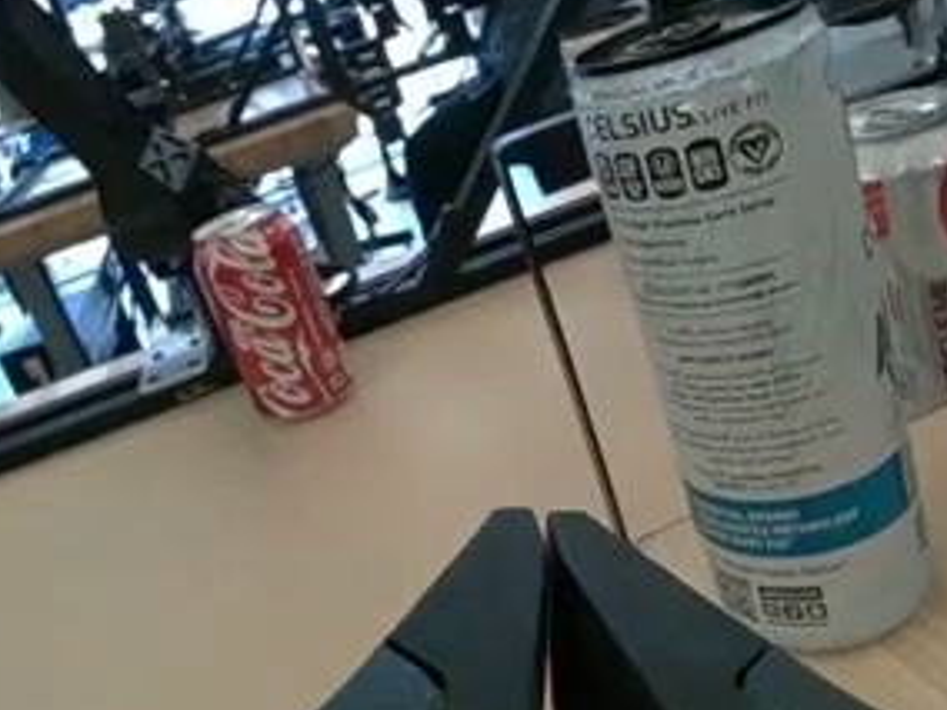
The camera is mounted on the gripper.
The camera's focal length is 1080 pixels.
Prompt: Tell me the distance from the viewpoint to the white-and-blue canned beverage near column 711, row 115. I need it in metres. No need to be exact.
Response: 0.23 m

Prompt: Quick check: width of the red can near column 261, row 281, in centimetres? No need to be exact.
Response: 7 cm

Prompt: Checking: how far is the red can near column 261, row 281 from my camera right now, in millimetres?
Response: 650 mm

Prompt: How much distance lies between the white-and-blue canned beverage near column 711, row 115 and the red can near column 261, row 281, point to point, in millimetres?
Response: 453 mm

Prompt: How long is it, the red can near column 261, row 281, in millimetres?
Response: 133 mm

